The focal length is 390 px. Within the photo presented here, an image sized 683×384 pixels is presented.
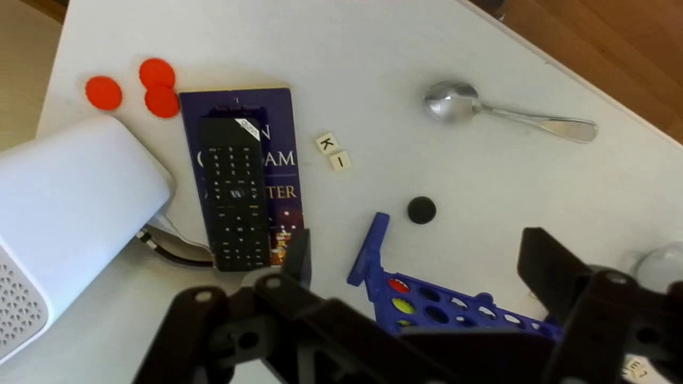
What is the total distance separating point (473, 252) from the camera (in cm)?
46.7

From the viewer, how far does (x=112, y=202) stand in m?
0.31

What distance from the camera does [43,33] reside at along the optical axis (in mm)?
946

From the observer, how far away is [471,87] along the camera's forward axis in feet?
1.23

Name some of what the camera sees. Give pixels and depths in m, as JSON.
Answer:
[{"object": "spoon", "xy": [511, 114], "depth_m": 0.398}, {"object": "book", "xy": [281, 160], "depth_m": 0.388}, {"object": "black disc", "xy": [421, 209], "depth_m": 0.438}]

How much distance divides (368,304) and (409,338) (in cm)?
41.3

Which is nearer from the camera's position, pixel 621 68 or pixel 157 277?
pixel 157 277

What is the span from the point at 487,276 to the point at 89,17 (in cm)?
50.3

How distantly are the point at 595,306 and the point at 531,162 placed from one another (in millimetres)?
361

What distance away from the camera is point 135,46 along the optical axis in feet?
1.22

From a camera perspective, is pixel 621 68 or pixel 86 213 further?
pixel 621 68

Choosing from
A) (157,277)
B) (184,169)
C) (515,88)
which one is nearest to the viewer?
(515,88)

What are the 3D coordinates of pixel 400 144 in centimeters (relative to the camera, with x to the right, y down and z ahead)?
(6.0, -5.3, 41.3)

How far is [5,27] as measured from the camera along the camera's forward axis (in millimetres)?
890

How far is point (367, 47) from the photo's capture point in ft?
1.23

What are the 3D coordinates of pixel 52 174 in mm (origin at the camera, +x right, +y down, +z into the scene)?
(-201, -14, 270)

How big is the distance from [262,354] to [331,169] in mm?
315

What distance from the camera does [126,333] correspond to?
19.68 inches
